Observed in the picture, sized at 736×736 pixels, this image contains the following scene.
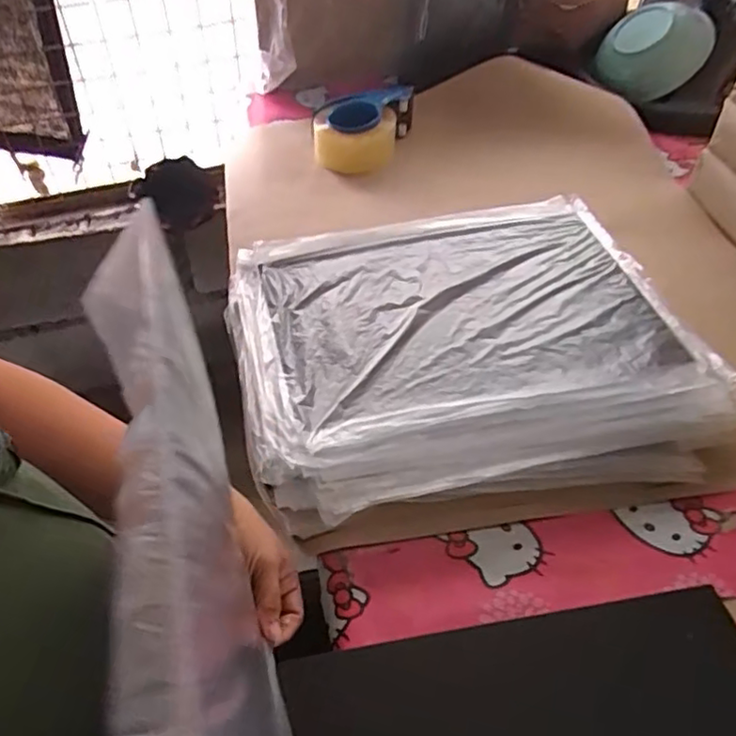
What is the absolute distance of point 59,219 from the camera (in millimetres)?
1206

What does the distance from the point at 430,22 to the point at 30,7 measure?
65.6cm

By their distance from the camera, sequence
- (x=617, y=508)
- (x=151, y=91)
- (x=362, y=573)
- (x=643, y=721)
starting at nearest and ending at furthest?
(x=643, y=721)
(x=362, y=573)
(x=617, y=508)
(x=151, y=91)

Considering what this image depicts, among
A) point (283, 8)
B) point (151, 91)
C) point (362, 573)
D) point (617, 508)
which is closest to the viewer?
point (362, 573)

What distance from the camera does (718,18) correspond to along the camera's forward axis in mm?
1078

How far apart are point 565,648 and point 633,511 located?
16.0 centimetres

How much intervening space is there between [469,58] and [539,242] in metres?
0.547

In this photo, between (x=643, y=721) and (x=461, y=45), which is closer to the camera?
(x=643, y=721)

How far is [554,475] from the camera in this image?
0.571m

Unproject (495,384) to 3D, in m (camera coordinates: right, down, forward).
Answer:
(0.111, 0.022, 0.589)

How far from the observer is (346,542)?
1.774 feet

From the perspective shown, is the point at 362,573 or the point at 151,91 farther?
the point at 151,91

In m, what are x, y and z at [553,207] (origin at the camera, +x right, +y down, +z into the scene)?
(0.211, -0.181, 0.802)

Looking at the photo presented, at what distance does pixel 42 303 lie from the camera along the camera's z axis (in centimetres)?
128.1

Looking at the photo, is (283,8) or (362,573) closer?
(362,573)

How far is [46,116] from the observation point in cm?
111.4

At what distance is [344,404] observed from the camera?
567 millimetres

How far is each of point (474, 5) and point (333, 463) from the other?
0.858 metres

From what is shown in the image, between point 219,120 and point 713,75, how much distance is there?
0.787 meters

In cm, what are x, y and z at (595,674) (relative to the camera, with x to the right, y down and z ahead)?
(16.3, 22.9, 45.5)

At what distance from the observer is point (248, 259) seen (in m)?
0.726

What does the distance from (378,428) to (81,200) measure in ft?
3.156

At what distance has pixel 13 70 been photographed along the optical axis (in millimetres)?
1072
